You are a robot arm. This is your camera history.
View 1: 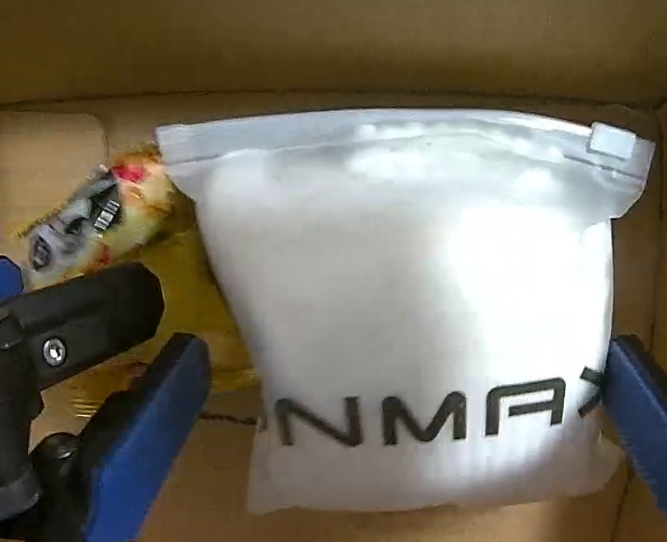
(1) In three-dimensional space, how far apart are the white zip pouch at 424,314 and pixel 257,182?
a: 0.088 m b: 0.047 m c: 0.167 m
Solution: b
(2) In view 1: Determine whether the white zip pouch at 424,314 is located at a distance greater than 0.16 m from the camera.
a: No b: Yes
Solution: a
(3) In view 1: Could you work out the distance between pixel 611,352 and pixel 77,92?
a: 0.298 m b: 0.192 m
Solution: b
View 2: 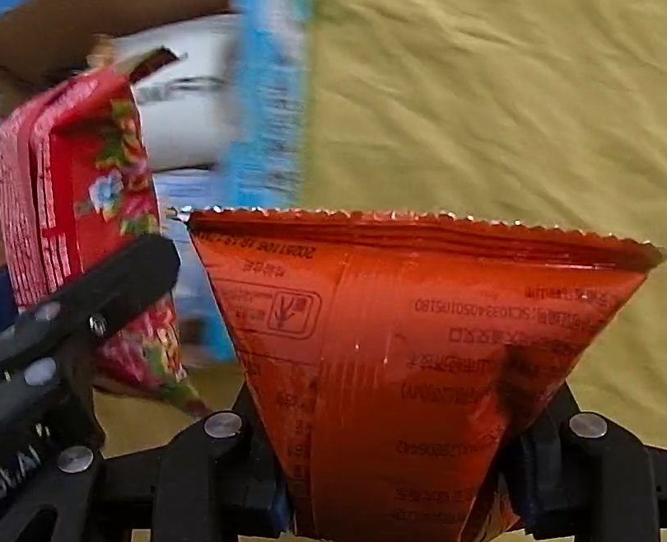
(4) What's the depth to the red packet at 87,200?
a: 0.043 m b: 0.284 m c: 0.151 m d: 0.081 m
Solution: c
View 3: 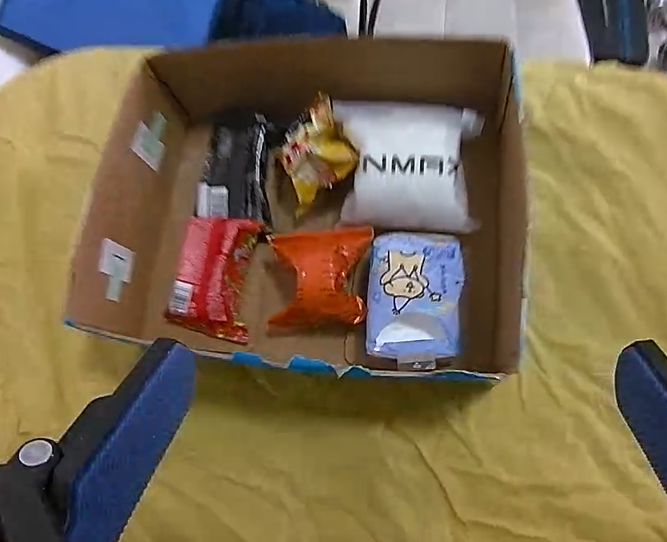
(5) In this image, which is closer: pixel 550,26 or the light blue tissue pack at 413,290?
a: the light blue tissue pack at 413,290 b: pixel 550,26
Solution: a
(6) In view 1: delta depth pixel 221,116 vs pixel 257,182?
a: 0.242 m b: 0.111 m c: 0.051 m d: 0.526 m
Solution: c
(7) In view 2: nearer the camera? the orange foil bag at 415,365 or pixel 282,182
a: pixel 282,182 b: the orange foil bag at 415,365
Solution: b
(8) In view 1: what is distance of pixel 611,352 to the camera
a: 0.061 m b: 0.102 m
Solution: b
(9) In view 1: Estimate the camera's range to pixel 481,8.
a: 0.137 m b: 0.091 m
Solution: b
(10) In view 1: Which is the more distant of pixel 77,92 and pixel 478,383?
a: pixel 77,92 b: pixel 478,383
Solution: a
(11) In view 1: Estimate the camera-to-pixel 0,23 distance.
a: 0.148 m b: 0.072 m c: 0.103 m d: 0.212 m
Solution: c
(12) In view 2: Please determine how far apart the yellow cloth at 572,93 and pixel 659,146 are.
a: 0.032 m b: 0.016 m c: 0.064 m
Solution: c
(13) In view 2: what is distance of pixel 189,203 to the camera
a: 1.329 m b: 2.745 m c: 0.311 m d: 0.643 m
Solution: c
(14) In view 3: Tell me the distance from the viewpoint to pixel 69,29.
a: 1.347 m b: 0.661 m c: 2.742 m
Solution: b
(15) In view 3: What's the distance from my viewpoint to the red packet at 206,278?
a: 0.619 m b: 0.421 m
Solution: b
